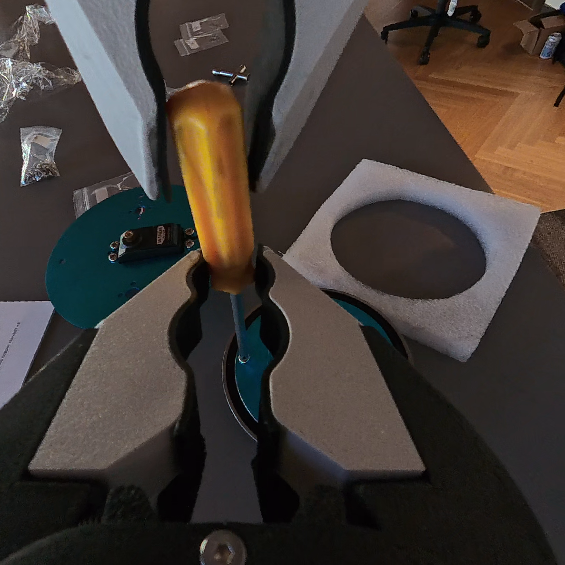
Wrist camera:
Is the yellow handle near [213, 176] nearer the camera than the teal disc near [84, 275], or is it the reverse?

Between the teal disc near [84, 275] and the yellow handle near [213, 176], the nearer to the camera turns out to be the yellow handle.

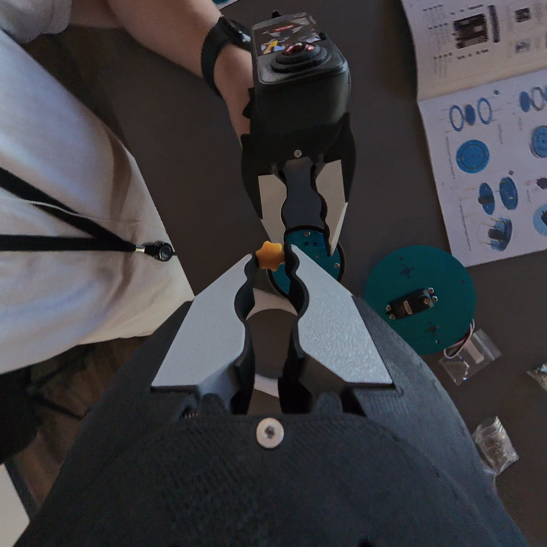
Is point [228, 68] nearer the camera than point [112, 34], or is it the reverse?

Between point [112, 34] and point [228, 68], the nearer to the camera turns out to be point [228, 68].

